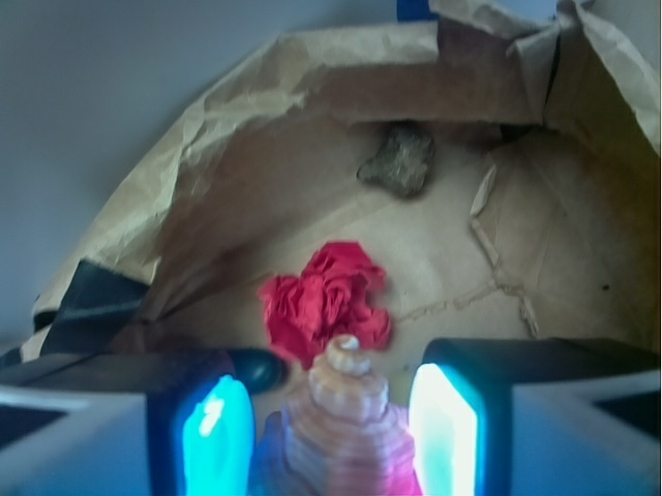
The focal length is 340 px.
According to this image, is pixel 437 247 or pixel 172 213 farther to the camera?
pixel 437 247

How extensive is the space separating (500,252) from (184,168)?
161 millimetres

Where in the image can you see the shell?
[341,424]

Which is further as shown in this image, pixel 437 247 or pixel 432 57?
pixel 437 247

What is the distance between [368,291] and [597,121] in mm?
128

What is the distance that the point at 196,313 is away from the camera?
209 millimetres

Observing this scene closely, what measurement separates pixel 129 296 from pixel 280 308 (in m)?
0.062

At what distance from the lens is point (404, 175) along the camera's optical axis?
0.569ft

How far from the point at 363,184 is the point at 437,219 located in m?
0.046

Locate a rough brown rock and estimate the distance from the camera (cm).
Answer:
[398, 159], 17.2 cm

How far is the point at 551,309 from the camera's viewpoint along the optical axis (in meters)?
0.171

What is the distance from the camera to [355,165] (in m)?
0.191

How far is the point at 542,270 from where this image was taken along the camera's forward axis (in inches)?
6.93

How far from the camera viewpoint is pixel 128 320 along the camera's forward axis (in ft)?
0.421

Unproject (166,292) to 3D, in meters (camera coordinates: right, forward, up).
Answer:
(-0.087, 0.197, -0.023)

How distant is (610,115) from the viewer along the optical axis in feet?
0.366

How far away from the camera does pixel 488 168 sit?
17.4 centimetres

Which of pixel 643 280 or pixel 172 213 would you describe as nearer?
pixel 172 213

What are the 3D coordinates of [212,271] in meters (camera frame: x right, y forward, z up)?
(-0.062, 0.209, -0.011)
